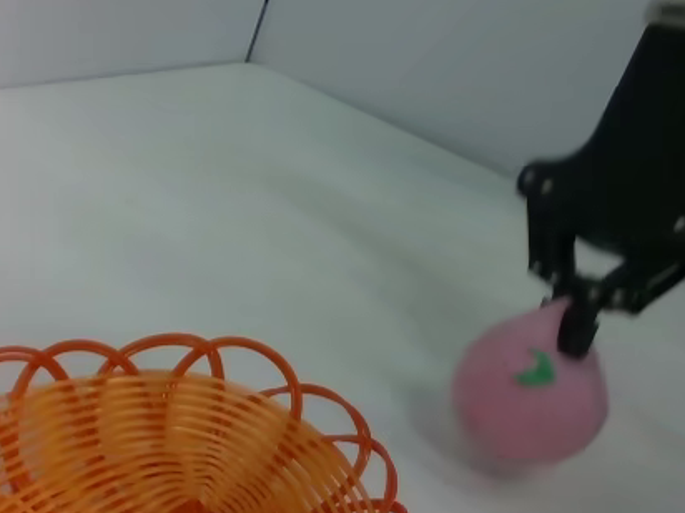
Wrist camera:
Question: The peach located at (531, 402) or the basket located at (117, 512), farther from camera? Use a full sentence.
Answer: Comparing the basket located at (117, 512) and the peach located at (531, 402), the more distant object is the peach.

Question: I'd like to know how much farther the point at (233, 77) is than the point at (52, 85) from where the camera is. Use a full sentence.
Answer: Seen from the camera, the point at (233, 77) lies further off than the point at (52, 85) by about 0.184 metres.

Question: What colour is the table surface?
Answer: White

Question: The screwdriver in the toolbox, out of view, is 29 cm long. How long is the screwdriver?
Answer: 29 cm

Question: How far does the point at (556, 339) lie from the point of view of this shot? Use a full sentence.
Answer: From the viewpoint of this photo, the point at (556, 339) is 0.392 metres away.

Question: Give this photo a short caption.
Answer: Robotic hand gripping a toy fruit near a woven basket

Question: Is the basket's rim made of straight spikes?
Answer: No, the rim is made of curved loops.

